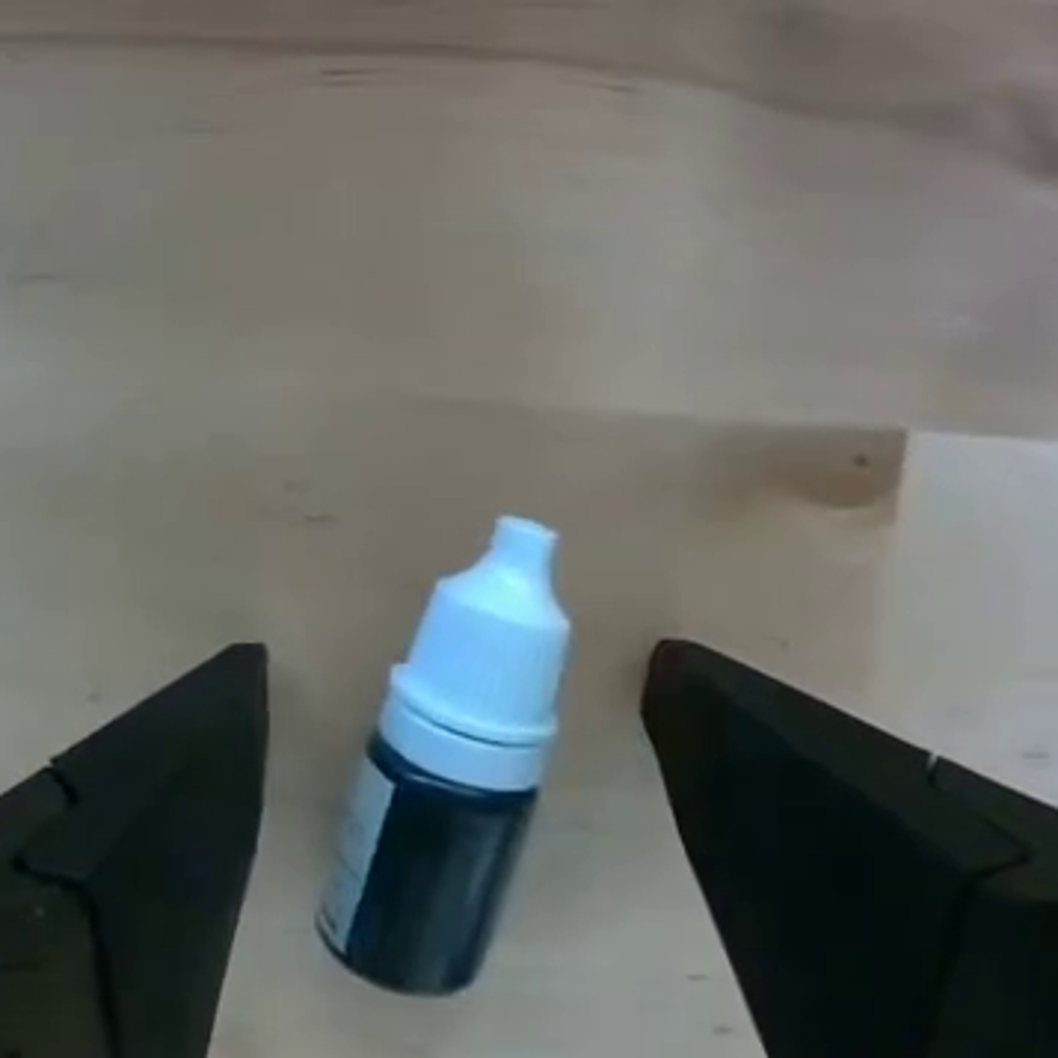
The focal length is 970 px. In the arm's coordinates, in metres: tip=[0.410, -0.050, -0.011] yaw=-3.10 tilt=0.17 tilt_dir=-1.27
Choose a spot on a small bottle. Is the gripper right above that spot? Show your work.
Small bottle: pixel (431, 843)
Where the gripper would land: (488, 691)
Offset right in the picture ≈ -0.005 m
Offset up in the picture ≈ -0.010 m
Picture right, in the arm's axes = (cos(yaw), sin(yaw)) = (cos(-3.10), sin(-3.10)) = (-0.999, -0.042)
Picture up, in the arm's axes = (-sin(yaw), cos(yaw)) = (0.042, -0.999)
Move = offset right × picture right + offset up × picture up = -0.005 × (-0.999, -0.042) + (-0.010) × (0.042, -0.999) = (0.005, 0.010) m
Target = tip + move = (0.410, -0.050) + (0.005, 0.010) = (0.415, -0.040) m
Length of the move = √(0.005² + 0.010²) = 0.011 m
Lined up (within 0.02 m)? 0.011 < 0.02, so yes
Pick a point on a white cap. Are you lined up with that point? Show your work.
White cap: pixel (475, 680)
Where the gripper would land: (488, 691)
Offset right in the picture ≈ -0.002 m
Offset up in the picture ≈ 0.007 m
Picture right, in the arm's axes = (cos(yaw), sin(yaw)) = (cos(-3.10), sin(-3.10)) = (-0.999, -0.042)
Picture up, in the arm's axes = (-sin(yaw), cos(yaw)) = (0.042, -0.999)
Move = offset right × picture right + offset up × picture up = -0.002 × (-0.999, -0.042) + 0.007 × (0.042, -0.999) = (0.002, -0.007) m
Target = tip + move = (0.410, -0.050) + (0.002, -0.007) = (0.412, -0.057) m
Length of the move = √(0.002² + (-0.007)²) = 0.007 m
Lined up (within 0.02 m)? 0.007 < 0.02, so yes
